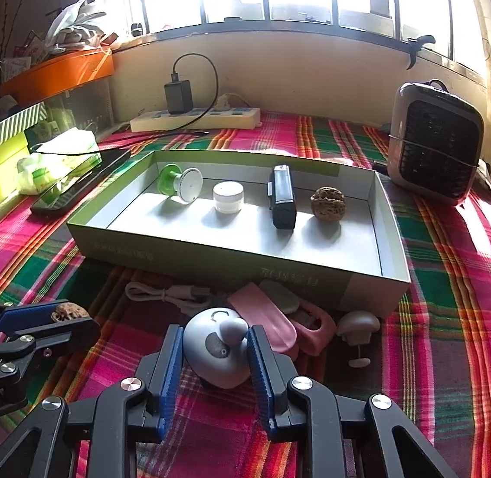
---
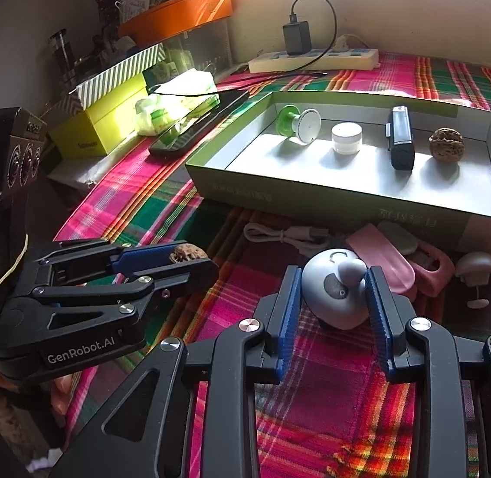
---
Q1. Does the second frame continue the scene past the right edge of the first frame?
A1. no

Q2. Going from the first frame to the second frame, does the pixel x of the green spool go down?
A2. no

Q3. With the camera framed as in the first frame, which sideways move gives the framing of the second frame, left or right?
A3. left

